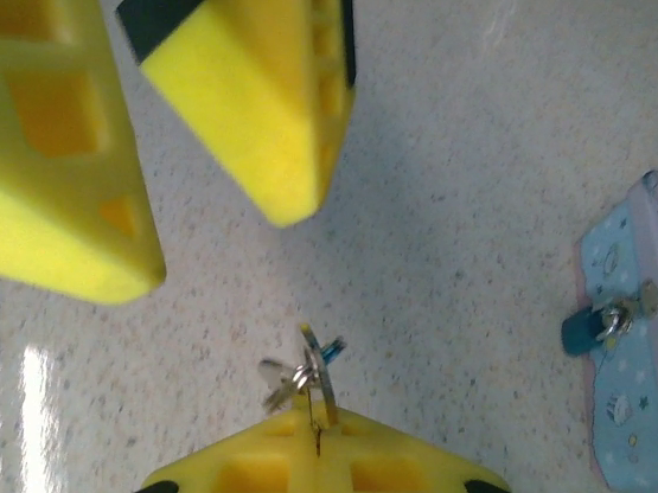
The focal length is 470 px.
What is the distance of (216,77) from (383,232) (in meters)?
0.221

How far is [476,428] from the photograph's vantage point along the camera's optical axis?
0.261 metres

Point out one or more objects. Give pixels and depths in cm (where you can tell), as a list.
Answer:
- small bluish padlock (602, 321): 26.8 cm
- key (313, 370)

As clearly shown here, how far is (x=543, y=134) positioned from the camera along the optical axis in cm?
40.1

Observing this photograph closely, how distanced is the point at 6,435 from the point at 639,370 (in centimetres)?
32.4

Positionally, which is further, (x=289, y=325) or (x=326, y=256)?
(x=326, y=256)

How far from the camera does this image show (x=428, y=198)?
13.60 inches

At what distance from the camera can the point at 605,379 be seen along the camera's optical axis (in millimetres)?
265

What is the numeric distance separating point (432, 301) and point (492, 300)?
42 millimetres

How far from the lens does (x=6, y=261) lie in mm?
60

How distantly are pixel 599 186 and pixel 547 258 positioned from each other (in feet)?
0.314

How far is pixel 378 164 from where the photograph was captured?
35.7cm

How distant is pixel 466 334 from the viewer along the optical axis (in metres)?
0.291

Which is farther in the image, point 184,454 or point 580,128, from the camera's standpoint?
point 580,128

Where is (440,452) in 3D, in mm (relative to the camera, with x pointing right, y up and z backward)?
(17, -32, -71)

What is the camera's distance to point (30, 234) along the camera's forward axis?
0.055m

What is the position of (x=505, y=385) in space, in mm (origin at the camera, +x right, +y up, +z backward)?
(105, -83, -277)

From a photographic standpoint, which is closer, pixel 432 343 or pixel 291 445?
pixel 291 445
